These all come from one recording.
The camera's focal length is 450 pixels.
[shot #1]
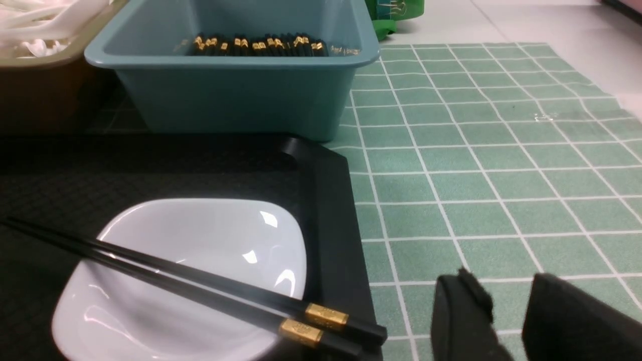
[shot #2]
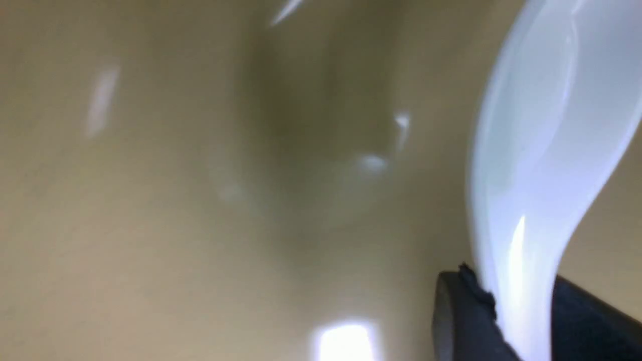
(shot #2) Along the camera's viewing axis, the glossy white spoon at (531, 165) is 12.9cm out.
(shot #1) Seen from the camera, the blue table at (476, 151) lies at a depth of 42.6cm.
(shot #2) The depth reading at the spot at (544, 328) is 9.9cm.
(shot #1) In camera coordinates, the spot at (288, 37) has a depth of 59.2cm.
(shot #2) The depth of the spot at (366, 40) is 14.2cm.
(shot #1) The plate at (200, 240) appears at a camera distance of 29.8cm.
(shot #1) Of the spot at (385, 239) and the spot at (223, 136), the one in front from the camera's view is the spot at (385, 239).
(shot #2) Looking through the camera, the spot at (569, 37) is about 12.5cm away.
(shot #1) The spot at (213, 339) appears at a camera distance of 24.9cm.
